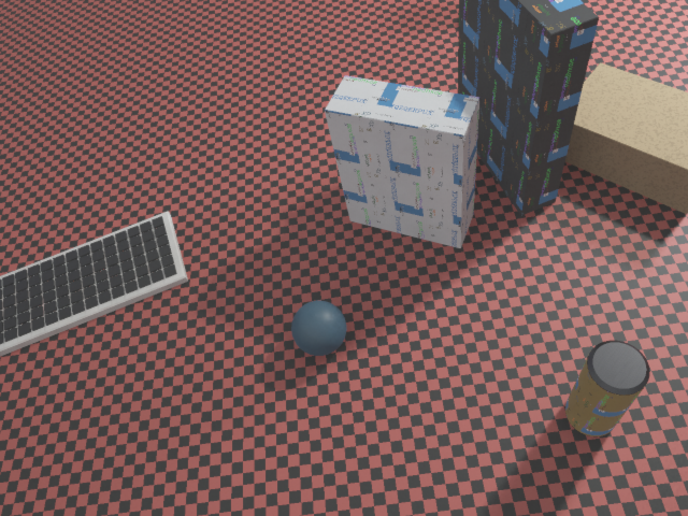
Operator: When you look at this photo, can you tell me which of the two, the keyboard at pixel (88, 282) or the can at pixel (606, 387), is positioned farther away from the camera that took it?
Robot: The keyboard
Operator: Along the viewing direction, how far away is pixel (18, 269) in centimetres?
Robot: 86.1 cm
Operator: How far does the camera sit from the box at pixel (405, 157) in centimetres?
Robot: 67.4 cm
Operator: Pixel (522, 185) vs pixel (450, 26): is the first one nearer the camera?
Robot: Yes
